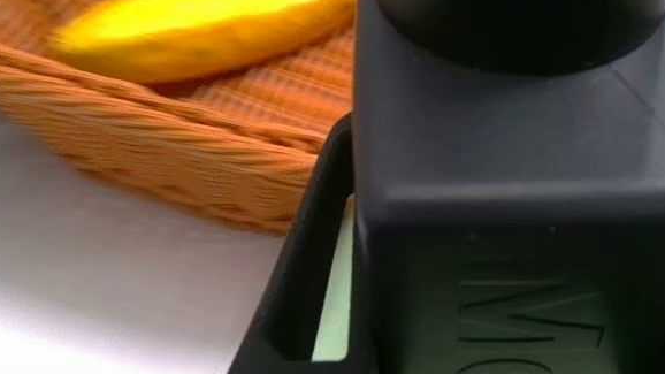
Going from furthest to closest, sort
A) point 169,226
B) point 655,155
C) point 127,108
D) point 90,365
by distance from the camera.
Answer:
1. point 169,226
2. point 90,365
3. point 127,108
4. point 655,155

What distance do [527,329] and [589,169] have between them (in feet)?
0.070

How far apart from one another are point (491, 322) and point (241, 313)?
0.737ft

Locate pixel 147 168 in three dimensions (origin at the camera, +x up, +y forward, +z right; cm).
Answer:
(0.7, 28.9, -6.8)

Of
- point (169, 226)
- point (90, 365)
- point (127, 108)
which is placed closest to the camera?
point (127, 108)

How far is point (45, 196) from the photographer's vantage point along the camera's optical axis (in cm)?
32.6

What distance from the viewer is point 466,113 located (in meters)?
0.067

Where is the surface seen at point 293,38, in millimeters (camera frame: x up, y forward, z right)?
(72, 361, -17)

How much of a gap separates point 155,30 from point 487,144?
10.96 inches

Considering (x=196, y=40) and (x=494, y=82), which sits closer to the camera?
(x=494, y=82)

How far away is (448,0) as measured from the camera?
0.214 ft

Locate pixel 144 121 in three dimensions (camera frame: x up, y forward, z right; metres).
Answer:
(0.020, 0.236, -0.056)

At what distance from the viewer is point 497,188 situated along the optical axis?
0.207 ft

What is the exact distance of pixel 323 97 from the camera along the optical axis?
1.167 ft

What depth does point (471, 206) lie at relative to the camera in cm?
6.3

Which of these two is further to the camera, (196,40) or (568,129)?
(196,40)

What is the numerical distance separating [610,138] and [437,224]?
0.018m

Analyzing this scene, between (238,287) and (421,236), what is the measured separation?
241mm

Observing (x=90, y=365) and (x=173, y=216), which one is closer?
(x=90, y=365)

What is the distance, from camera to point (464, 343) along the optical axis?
79 mm

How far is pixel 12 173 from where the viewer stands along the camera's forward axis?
333 mm

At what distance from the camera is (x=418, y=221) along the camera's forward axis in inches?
2.52
